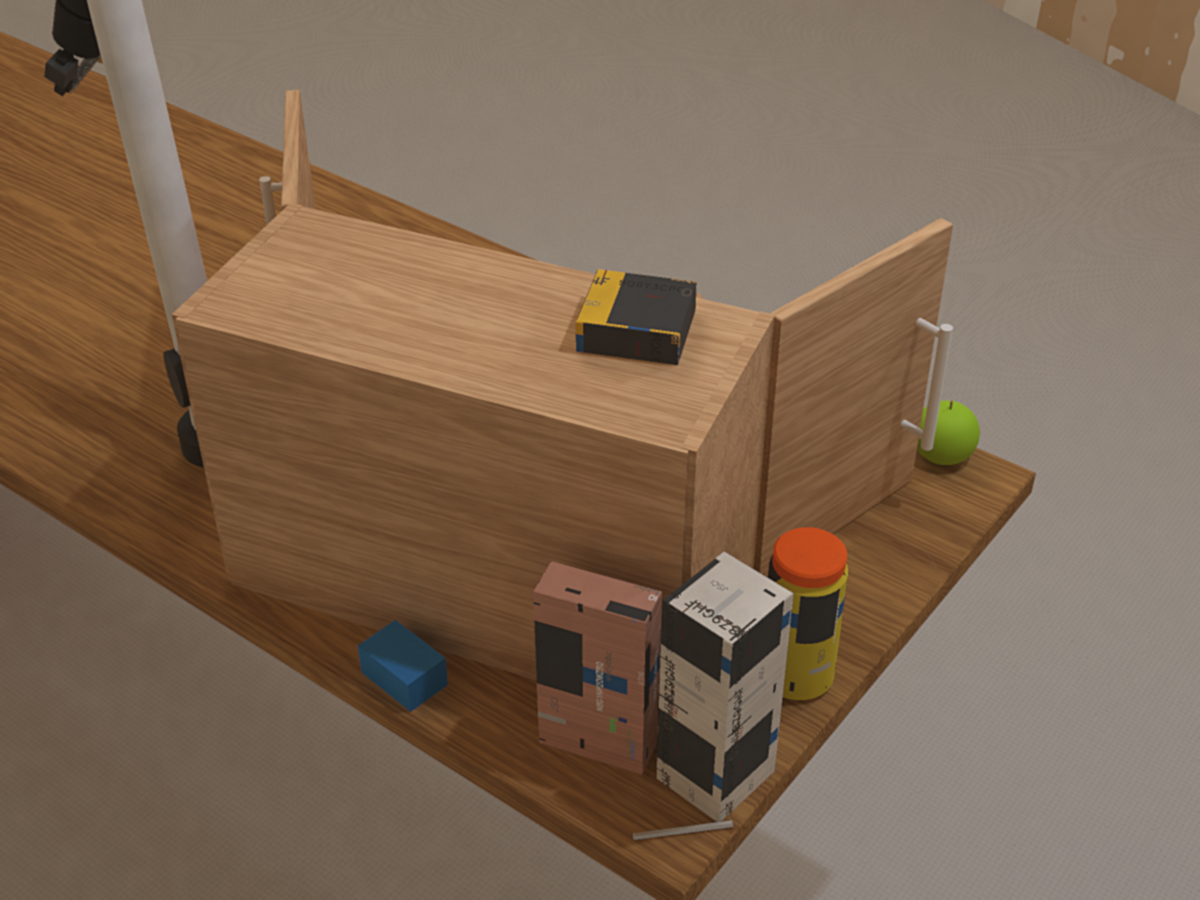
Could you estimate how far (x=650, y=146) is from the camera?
148.07 inches

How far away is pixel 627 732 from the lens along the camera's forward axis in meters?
1.283

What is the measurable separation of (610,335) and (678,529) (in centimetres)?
15.8

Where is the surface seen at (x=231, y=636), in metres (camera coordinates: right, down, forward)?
(-0.588, 0.298, 2.568)

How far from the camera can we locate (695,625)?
3.808 feet

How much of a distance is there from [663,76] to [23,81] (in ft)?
6.816

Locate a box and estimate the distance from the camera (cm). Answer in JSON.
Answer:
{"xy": [721, 684], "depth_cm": 117.4}

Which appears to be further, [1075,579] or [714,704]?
[1075,579]

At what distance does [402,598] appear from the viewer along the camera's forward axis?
4.570ft

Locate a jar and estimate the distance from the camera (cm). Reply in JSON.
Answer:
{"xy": [813, 606], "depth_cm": 129.1}

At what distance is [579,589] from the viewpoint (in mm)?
1221

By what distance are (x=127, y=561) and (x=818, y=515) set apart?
0.657 metres

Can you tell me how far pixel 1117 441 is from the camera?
293.4cm

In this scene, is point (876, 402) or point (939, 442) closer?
point (876, 402)

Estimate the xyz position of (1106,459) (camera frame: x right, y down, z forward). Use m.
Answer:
(0.912, 0.017, 2.895)

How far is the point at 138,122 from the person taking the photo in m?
1.414

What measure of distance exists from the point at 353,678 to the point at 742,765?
35.5 cm

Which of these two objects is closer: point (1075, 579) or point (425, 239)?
point (425, 239)

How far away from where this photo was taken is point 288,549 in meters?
1.414
